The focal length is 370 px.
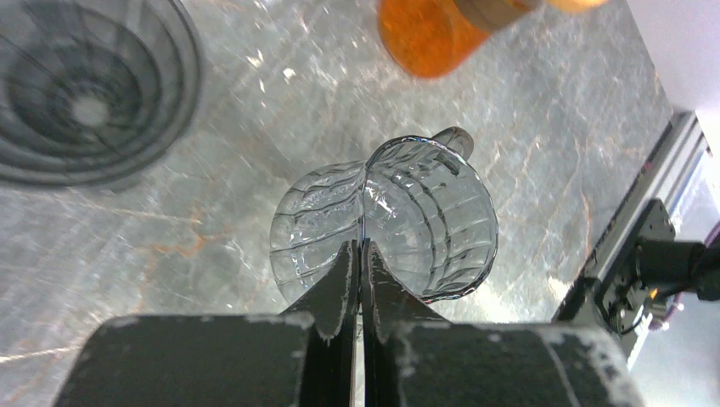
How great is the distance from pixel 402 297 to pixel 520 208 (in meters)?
0.327

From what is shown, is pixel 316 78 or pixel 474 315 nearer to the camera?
pixel 316 78

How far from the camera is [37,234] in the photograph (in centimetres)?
19.4

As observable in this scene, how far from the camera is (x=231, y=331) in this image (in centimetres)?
3.3

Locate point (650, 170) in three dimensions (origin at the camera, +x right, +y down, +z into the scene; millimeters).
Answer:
(407, -49, 519)

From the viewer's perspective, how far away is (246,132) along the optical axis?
250mm

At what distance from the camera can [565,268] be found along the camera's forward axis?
1.345ft

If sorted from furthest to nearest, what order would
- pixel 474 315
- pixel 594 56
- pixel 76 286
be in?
pixel 594 56 → pixel 474 315 → pixel 76 286

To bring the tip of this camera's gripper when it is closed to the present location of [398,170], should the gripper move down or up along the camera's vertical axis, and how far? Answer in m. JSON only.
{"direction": "up", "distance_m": 0.036}

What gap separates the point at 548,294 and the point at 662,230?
0.804 feet

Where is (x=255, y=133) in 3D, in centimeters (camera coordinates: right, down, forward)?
(-7.6, -4.9, 25.3)

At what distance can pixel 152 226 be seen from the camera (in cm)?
22.0

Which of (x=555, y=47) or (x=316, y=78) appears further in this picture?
(x=555, y=47)

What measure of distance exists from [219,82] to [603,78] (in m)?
0.474

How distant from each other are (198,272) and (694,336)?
0.690 m

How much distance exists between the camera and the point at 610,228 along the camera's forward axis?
459 millimetres

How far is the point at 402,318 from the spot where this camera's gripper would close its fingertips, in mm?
73

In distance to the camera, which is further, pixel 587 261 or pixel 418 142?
pixel 587 261

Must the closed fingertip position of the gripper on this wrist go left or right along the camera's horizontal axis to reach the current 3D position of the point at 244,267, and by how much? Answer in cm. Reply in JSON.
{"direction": "left", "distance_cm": 7.9}

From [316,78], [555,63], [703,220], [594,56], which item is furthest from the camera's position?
[703,220]

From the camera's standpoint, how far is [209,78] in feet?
0.790

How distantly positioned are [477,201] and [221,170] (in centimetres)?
16.3

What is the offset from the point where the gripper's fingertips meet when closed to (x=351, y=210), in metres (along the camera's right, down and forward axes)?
(-0.005, -0.016, 0.021)

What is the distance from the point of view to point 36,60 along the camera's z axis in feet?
0.650

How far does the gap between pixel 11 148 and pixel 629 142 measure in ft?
2.055

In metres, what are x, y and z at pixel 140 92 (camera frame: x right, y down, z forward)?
(-0.137, -0.068, 0.221)

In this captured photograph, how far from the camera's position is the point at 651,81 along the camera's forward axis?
535mm
